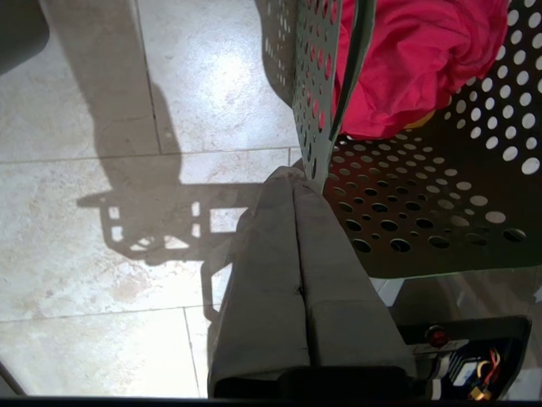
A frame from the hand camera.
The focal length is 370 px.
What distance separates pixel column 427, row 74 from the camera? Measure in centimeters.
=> 38.1 cm
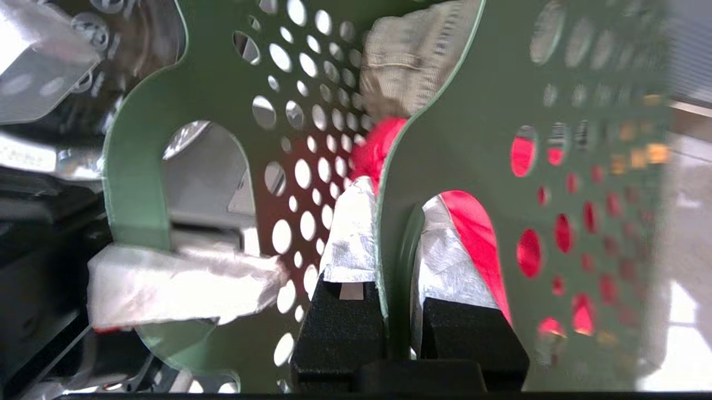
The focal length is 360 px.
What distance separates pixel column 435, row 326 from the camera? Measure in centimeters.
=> 7.6 cm
